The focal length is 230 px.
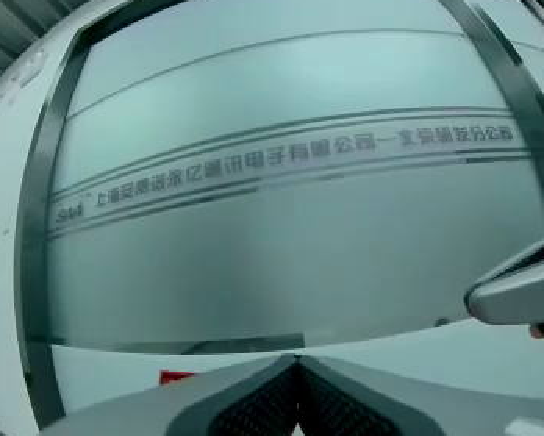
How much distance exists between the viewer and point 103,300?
0.71 m

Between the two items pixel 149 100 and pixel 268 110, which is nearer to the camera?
pixel 268 110

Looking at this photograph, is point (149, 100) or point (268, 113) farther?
point (149, 100)

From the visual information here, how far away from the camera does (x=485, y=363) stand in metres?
0.44

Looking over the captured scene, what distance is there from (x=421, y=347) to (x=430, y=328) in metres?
0.06

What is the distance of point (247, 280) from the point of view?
0.63 m

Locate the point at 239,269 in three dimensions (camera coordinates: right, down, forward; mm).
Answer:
(-90, 143, 644)

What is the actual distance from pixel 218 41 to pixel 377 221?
0.95 metres

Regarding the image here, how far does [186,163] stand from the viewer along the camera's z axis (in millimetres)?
755

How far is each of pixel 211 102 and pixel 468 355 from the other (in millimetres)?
1142

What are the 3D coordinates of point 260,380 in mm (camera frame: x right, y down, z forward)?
(-5, 62, 78)

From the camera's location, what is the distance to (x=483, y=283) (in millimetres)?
122

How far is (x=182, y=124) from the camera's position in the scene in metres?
0.80

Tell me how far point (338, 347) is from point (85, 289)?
2.955 ft

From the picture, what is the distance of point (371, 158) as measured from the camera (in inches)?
25.34

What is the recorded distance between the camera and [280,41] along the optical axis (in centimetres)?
81.2

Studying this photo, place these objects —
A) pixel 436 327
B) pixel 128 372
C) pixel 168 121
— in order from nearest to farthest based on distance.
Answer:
pixel 436 327 < pixel 128 372 < pixel 168 121

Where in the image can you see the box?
(177, 375)
